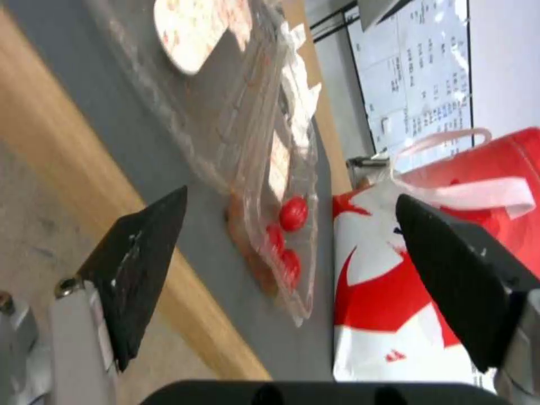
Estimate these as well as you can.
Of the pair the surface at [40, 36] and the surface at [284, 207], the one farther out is the surface at [284, 207].
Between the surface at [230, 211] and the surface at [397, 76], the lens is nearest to the surface at [230, 211].
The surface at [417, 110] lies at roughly 275.6cm from the camera.
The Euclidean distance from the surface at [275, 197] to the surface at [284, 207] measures 1.4cm.
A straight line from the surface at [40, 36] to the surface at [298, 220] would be 18.5cm long.
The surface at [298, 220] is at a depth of 23.7cm.
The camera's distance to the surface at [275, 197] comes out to 25.0cm.
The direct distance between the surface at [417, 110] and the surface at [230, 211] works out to 307.1cm.
